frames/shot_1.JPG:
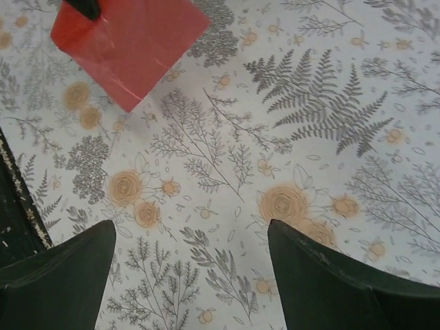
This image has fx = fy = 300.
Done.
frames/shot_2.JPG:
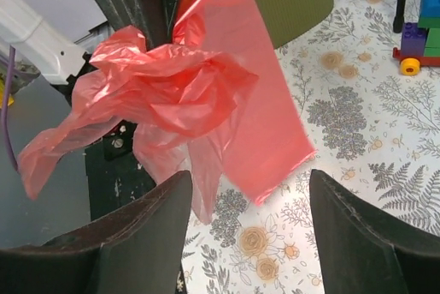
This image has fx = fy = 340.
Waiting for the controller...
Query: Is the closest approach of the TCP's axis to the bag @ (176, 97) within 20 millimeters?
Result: No
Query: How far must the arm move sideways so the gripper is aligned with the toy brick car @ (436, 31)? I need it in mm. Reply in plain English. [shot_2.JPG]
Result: Best guess: 247 millimeters to the right.
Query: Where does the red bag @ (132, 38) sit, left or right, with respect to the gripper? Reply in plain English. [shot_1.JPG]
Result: I'm going with left.
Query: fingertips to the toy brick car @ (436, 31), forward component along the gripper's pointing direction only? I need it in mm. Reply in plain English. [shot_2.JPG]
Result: About 313 millimeters.
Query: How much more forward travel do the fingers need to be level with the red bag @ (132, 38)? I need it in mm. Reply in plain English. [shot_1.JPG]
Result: Approx. 151 millimeters.
